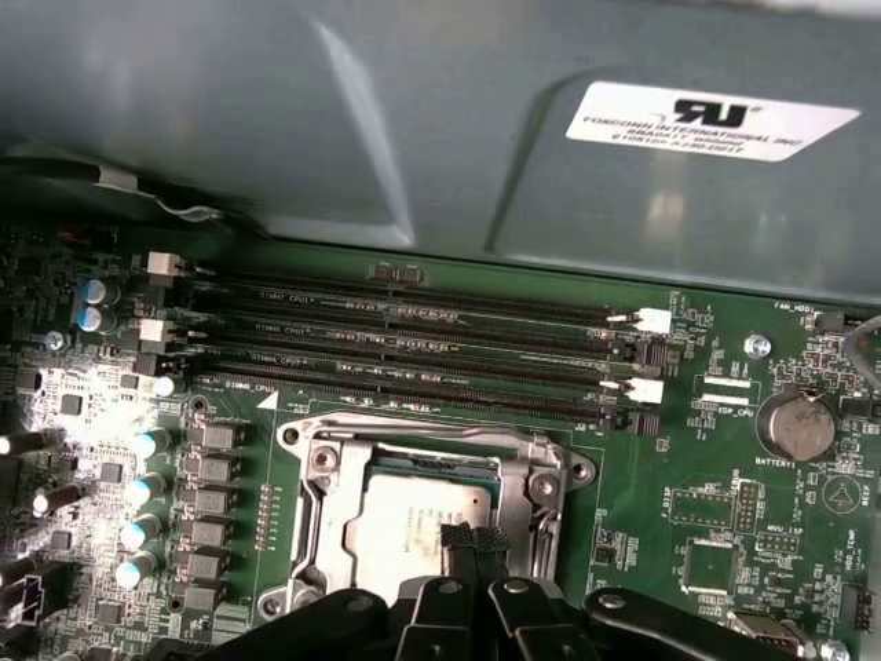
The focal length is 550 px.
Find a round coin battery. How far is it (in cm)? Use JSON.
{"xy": [796, 424], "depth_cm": 16.8}
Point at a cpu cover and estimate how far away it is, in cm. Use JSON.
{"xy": [532, 482], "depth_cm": 16.9}
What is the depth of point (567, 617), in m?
0.101
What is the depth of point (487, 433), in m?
0.173
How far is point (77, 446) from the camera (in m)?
0.179
